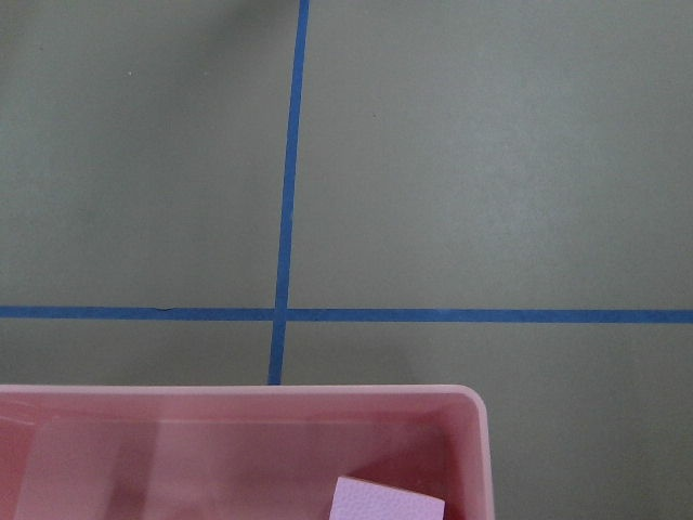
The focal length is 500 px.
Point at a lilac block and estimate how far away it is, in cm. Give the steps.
Pixel: (360, 498)
Edges: (334, 498), (437, 498)
Size in the image = 437 − 334 = 103 px
Real size ≈ 5.8 cm
Depth = focal length × real size / size in the image = 500 × 5.8 / 103 = 28.2 cm
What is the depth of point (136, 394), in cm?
28.0
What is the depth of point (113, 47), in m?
0.520
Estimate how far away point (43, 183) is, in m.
0.462
